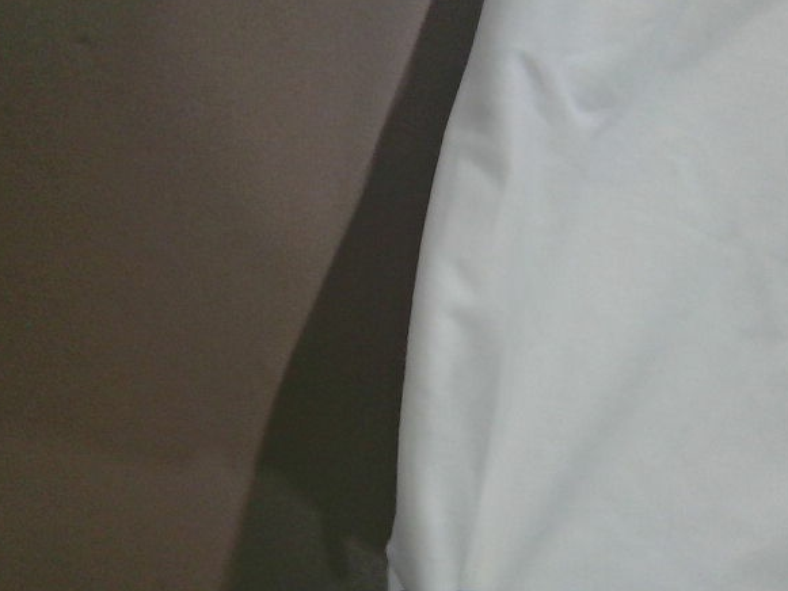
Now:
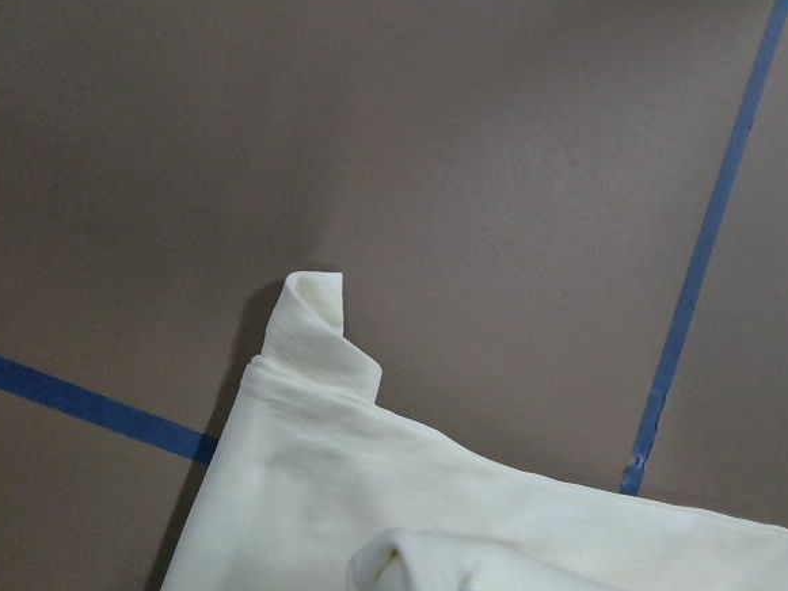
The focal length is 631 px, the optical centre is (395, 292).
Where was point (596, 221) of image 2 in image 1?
out of view
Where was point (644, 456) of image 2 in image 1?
out of view
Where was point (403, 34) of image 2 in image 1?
out of view
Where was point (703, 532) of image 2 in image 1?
out of view
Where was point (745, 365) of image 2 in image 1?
out of view
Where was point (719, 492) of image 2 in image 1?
out of view
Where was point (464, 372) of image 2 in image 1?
out of view
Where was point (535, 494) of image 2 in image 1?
out of view
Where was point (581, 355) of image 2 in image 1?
out of view
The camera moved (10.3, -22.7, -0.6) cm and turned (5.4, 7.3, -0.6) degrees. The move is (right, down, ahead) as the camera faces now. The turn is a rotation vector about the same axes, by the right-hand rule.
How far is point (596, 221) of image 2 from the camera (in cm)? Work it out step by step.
Match in image 1: out of view, so can't triangulate
Depth by eye ≈ 28.8 cm
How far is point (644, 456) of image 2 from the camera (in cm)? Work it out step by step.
Match in image 1: out of view, so can't triangulate
Depth by eye ≈ 28.6 cm
